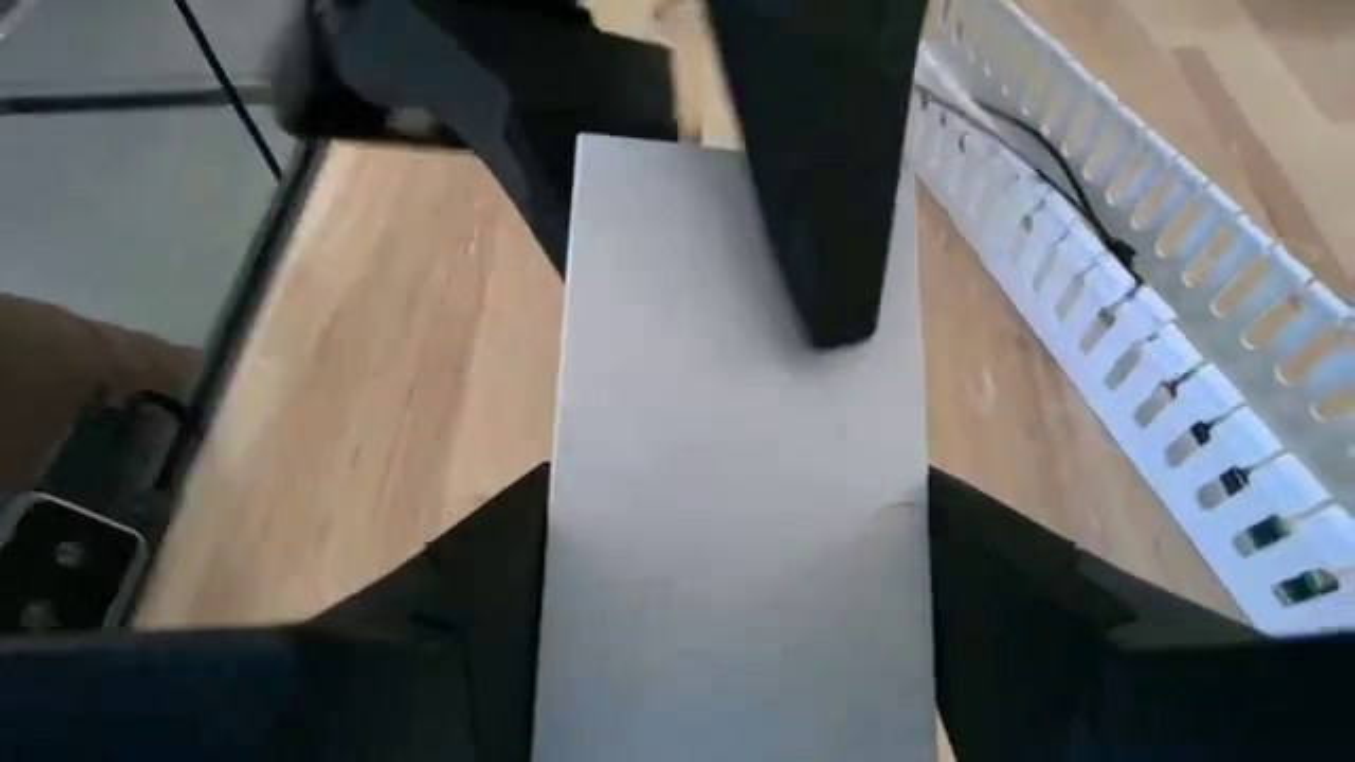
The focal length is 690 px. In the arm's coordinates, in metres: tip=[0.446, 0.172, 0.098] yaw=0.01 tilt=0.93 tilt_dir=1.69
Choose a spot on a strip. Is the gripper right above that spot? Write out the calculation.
Strip: pixel (729, 443)
Where the gripper would land: (745, 498)
Gap right in the picture ≈ -0.001 m
Gap up in the picture ≈ -0.002 m
Picture right, in the arm's axes = (cos(yaw), sin(yaw)) = (cos(0.01), sin(0.01)) = (1.000, 0.010)
Picture up, in the arm's axes = (-sin(yaw), cos(yaw)) = (-0.010, 1.000)
Move = gap right × picture right + gap up × picture up = -0.001 × (1.000, 0.010) + (-0.002) × (-0.010, 1.000) = (-0.001, -0.002) m
New position = tip + move = (0.446, 0.172) + (-0.001, -0.002) = (0.445, 0.170) m
Distance to move = √((-0.001)² + (-0.002)²) = 0.002 m
Lined up (within 0.02 m)? 0.002 < 0.02, so yes
